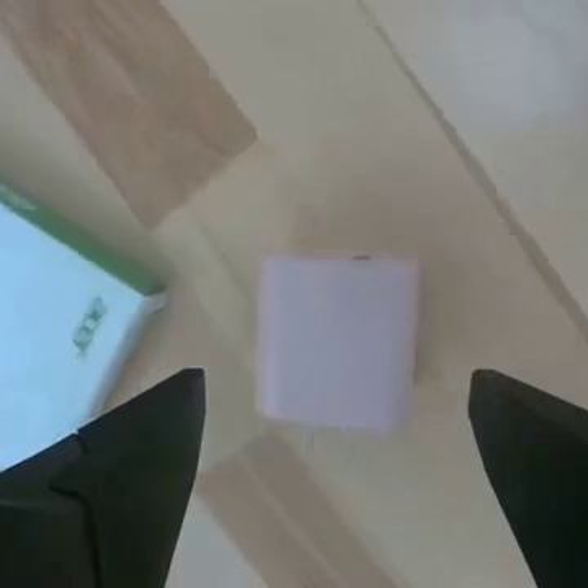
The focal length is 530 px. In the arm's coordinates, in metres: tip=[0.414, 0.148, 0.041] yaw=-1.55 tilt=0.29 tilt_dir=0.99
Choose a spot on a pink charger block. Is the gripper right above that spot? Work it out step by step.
Pink charger block: pixel (337, 342)
Going straight down, the gripper lands at: (355, 348)
Offset right in the image ≈ -0.005 m
Offset up in the image ≈ 0.001 m
Image right, in the arm's axes = (cos(yaw), sin(yaw)) = (cos(-1.55), sin(-1.55)) = (0.021, -1.000)
Image up, in the arm's axes = (-sin(yaw), cos(yaw)) = (1.000, 0.021)
Move = offset right × image right + offset up × image up = -0.005 × (0.021, -1.000) + 0.001 × (1.000, 0.021) = (0.001, 0.005) m
Goal = tip + move = (0.414, 0.148) + (0.001, 0.005) = (0.415, 0.153) m
Distance to move = √(0.001² + 0.005²) = 0.005 m
Lined up (within 0.02 m)? 0.005 < 0.02, so yes
